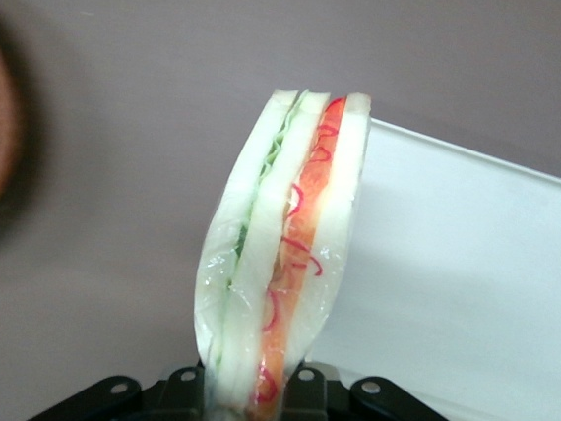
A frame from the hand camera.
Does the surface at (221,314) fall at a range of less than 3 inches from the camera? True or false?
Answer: False
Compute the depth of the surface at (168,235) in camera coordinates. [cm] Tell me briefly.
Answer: The surface at (168,235) is at a depth of 38.5 centimeters.
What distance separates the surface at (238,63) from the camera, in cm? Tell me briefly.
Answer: The surface at (238,63) is at a depth of 36.1 centimeters.
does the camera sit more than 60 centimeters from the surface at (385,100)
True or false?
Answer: False
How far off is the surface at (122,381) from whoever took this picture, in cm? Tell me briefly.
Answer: The z-distance from the camera to the surface at (122,381) is 11.1 centimeters.
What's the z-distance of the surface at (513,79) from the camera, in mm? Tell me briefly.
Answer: The z-distance from the camera to the surface at (513,79) is 346 millimeters.
